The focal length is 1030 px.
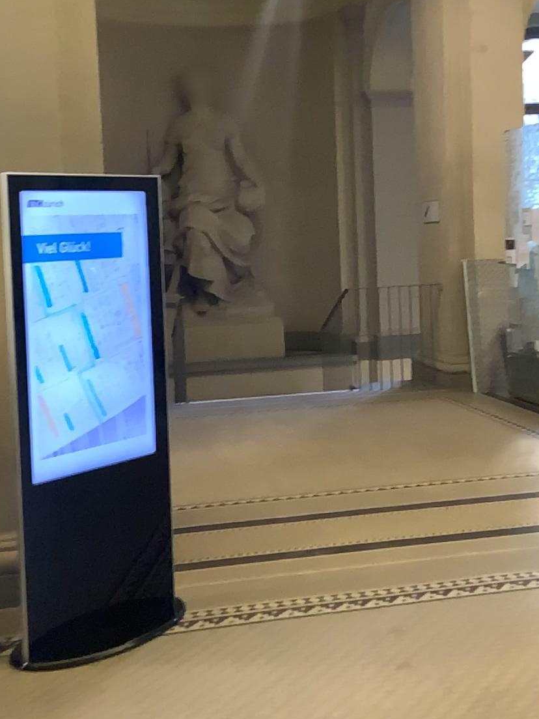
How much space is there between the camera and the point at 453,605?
14.2 feet

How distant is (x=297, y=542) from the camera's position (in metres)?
5.09

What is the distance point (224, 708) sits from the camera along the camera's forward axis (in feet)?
11.5

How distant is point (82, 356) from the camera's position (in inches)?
162

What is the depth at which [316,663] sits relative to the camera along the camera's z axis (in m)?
3.81

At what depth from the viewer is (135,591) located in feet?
13.9

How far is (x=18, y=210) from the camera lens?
382 cm

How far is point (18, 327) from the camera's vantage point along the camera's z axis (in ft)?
12.7

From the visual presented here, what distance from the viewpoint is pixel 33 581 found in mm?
3814
